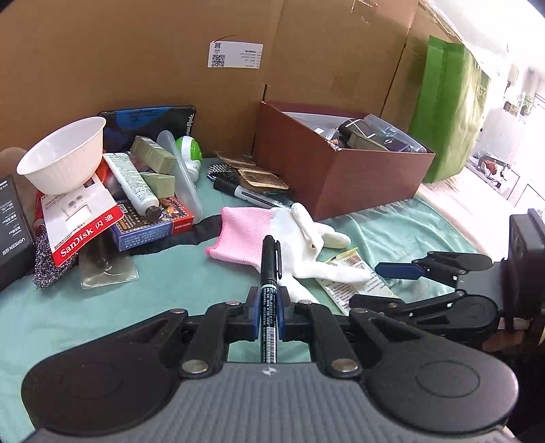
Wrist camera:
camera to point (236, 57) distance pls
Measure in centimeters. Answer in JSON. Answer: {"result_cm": 29.4}
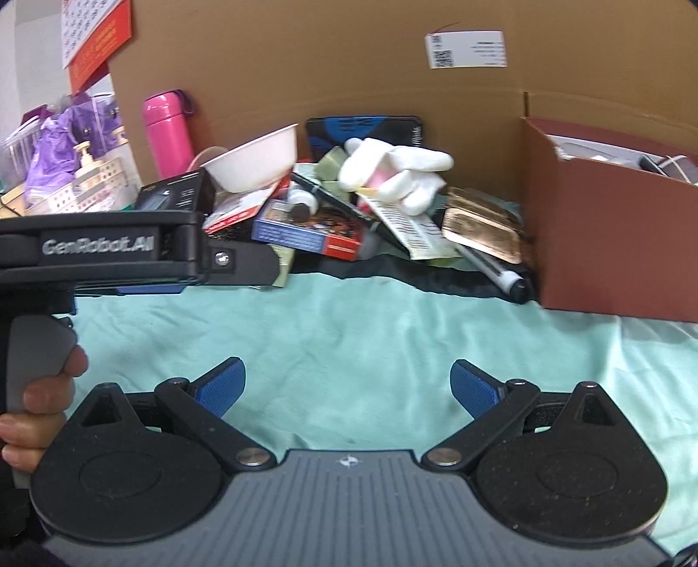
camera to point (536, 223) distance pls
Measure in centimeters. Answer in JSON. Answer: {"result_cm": 22.4}
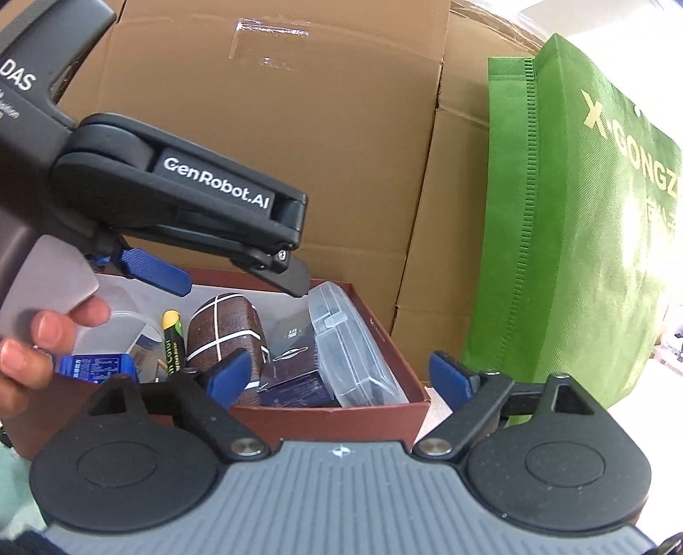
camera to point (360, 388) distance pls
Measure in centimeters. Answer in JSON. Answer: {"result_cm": 16.0}
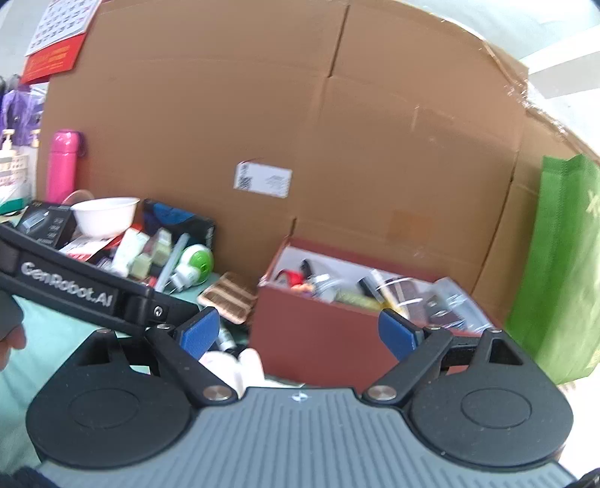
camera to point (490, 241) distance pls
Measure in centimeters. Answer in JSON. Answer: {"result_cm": 40.1}
